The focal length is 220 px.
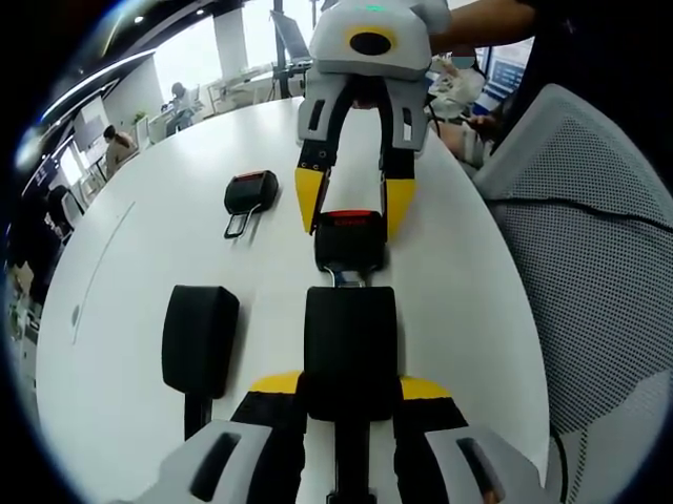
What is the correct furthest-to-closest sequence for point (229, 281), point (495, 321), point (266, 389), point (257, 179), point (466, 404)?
point (257, 179) > point (229, 281) > point (495, 321) > point (466, 404) > point (266, 389)

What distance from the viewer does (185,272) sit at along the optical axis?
161 millimetres

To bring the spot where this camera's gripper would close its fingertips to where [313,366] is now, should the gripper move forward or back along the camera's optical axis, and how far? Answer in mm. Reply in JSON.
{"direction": "back", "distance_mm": 21}

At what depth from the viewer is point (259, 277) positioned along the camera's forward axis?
0.158 meters

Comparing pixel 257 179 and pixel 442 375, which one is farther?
pixel 257 179

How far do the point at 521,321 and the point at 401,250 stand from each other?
11.7 cm

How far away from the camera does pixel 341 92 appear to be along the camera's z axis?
0.130m

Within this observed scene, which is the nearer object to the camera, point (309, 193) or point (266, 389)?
point (266, 389)

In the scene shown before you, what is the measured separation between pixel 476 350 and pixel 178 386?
19.8cm

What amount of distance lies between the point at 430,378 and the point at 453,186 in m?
0.201

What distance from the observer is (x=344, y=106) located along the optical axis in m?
0.142

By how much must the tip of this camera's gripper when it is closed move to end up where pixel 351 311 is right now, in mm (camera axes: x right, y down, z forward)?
(-1, -38, -10)

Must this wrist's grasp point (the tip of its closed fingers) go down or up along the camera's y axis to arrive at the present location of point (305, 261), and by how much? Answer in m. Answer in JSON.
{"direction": "up", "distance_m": 0.064}

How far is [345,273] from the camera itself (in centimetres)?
15.2

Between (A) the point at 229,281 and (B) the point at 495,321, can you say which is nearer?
(B) the point at 495,321

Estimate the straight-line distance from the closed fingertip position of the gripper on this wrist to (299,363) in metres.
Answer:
0.033

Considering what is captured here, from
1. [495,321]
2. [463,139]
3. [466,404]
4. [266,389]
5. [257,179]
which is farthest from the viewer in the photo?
[463,139]

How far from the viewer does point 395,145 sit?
140 mm

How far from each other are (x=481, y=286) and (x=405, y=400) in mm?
116

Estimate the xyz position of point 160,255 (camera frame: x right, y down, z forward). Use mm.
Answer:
(-193, -14, 173)

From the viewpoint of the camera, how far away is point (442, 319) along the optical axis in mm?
140

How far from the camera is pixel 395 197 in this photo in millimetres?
153

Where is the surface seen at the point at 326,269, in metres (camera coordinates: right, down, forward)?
(-0.014, 0.000, 0.155)

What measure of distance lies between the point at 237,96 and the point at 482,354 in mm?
3835

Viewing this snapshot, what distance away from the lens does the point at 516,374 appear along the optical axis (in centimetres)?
11.3

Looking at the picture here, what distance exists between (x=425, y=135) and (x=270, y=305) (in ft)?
0.545

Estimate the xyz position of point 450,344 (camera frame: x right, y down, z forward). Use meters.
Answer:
(0.068, 0.050, 0.130)
